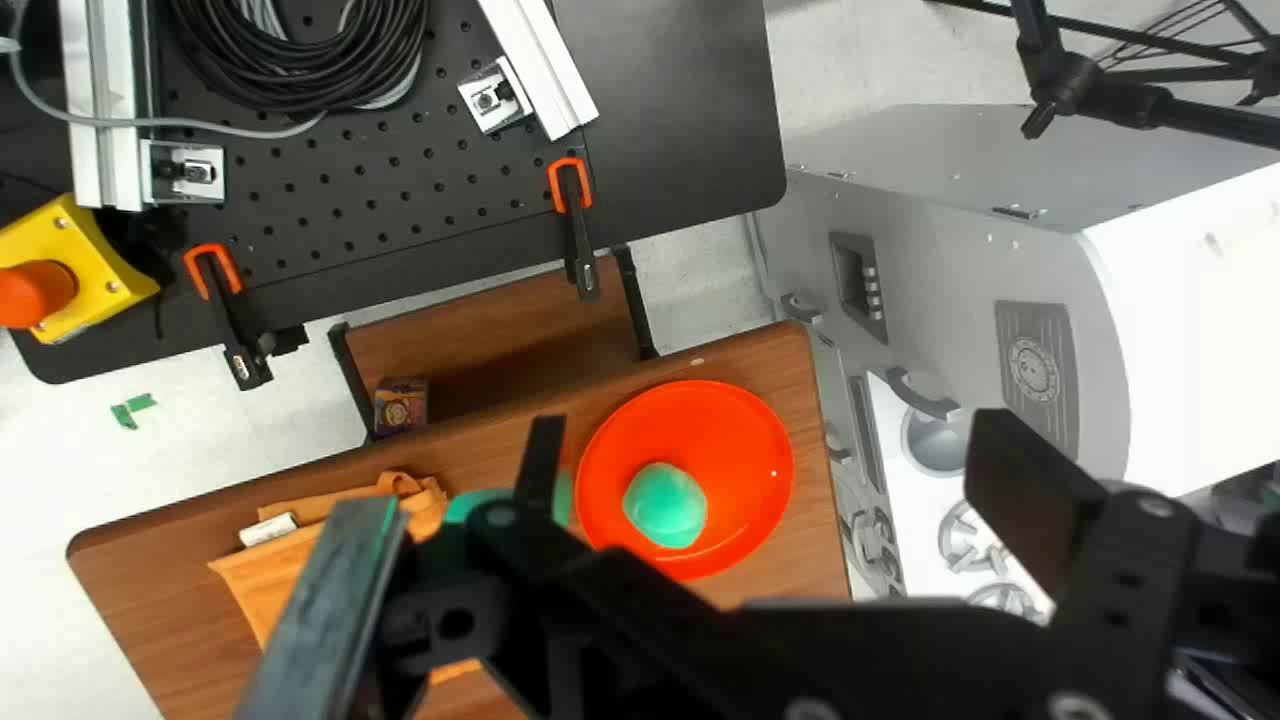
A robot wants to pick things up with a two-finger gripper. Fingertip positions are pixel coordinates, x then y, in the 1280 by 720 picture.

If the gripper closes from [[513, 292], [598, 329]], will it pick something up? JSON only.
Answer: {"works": false, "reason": "misses"}

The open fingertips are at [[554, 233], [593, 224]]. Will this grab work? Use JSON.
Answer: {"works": true}

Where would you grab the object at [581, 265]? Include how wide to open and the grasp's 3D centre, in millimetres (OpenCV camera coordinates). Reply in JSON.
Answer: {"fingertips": [[550, 232], [598, 224]], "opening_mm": 38, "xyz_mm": [-52, -104, 566]}

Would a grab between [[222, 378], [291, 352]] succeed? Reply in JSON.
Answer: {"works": true}

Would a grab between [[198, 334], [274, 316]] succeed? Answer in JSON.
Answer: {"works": true}

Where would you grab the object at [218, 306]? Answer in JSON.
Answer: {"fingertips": [[208, 321], [251, 309]]}

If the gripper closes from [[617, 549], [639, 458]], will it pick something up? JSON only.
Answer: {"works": false, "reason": "slips"}

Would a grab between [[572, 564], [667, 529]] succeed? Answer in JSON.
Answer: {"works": false, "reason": "finger_hits_object"}

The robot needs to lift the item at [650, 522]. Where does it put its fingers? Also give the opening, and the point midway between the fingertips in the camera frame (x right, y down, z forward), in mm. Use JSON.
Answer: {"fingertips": [[617, 522], [710, 481]], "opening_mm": 80, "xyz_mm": [17, 110, 579]}

